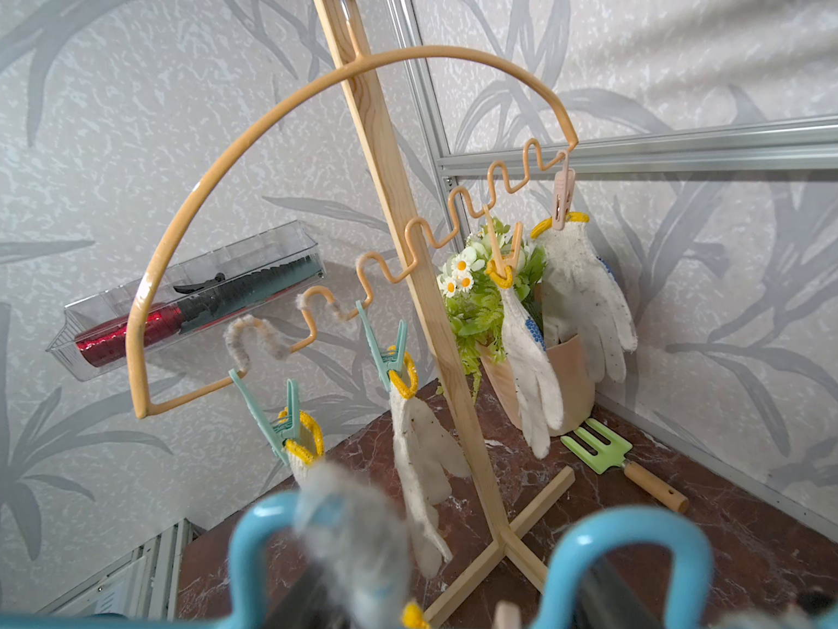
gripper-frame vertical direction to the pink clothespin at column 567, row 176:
up
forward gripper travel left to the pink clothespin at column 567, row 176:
34 cm
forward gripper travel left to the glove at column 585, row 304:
35 cm
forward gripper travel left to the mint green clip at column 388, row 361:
19 cm
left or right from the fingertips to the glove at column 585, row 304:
right
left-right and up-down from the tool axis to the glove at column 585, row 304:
right 15 cm / down 9 cm
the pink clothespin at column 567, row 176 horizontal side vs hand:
right
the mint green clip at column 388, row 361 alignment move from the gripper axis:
left 6 cm / down 7 cm
